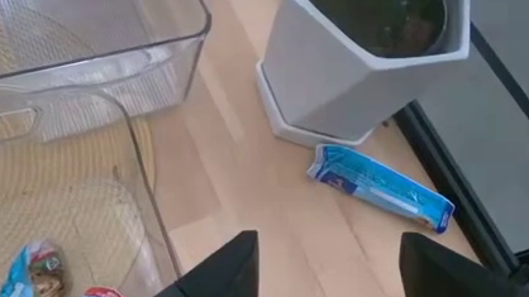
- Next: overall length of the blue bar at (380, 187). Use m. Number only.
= 0.134
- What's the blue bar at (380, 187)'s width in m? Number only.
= 0.036
